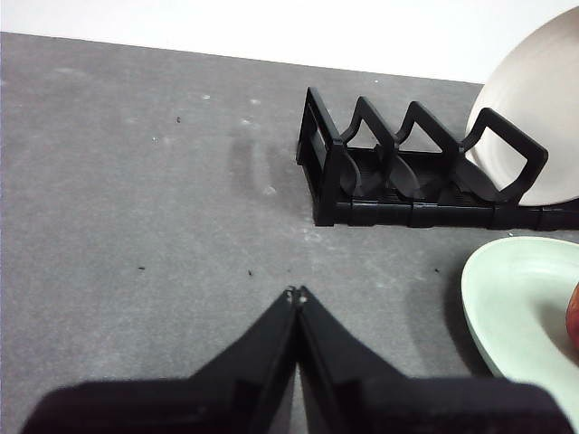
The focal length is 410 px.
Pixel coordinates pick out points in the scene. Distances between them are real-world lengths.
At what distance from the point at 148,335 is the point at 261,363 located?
177mm

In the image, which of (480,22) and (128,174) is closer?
(128,174)

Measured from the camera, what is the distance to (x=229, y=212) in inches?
13.55

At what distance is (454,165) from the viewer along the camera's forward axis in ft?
1.120

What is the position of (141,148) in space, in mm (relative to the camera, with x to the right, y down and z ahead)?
(-151, -68, 403)

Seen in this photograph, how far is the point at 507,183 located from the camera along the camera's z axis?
0.400 m

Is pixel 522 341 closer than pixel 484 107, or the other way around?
pixel 522 341

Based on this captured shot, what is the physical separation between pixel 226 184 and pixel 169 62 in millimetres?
340

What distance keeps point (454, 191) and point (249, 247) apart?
8.67 inches

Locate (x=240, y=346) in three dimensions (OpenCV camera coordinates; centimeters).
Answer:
(-1.2, 2.9, 9.1)

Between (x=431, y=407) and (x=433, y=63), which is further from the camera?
(x=433, y=63)

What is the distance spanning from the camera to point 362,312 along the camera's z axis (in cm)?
27.6

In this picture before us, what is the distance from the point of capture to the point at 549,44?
1.362 ft

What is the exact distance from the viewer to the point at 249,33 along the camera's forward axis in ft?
2.226

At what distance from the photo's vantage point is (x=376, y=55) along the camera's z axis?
2.414ft

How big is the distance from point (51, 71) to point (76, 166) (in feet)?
0.805

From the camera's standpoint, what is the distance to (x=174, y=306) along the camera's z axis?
10.14 inches

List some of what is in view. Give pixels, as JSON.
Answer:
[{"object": "apple", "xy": [574, 316]}]
